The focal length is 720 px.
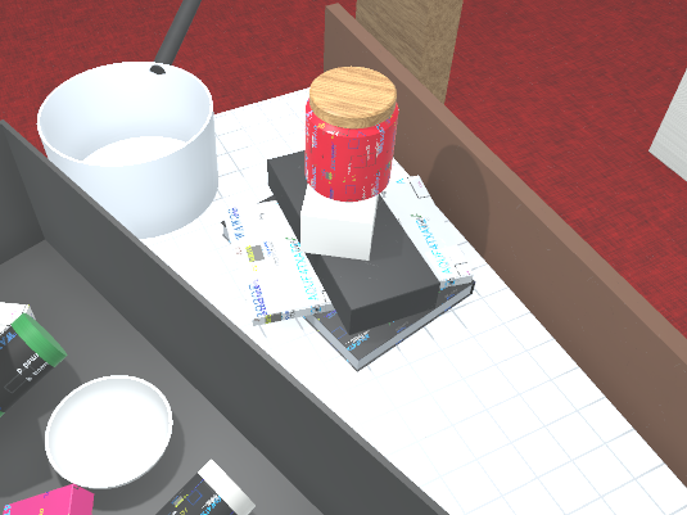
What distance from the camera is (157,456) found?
2.024ft

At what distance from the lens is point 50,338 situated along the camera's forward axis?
66.8 centimetres

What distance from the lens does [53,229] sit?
77.6 cm

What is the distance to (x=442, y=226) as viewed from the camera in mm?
827

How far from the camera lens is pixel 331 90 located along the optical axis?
656 mm

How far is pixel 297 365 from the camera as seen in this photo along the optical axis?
2.397ft

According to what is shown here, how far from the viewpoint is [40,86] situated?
7.506 ft

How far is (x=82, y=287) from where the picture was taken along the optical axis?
2.567 feet

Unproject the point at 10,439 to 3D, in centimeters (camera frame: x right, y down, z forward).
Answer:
(-31.3, 17.1, 65.3)

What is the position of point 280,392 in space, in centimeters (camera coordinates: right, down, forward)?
(-4.8, 10.3, 54.2)

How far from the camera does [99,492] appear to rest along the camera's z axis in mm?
624
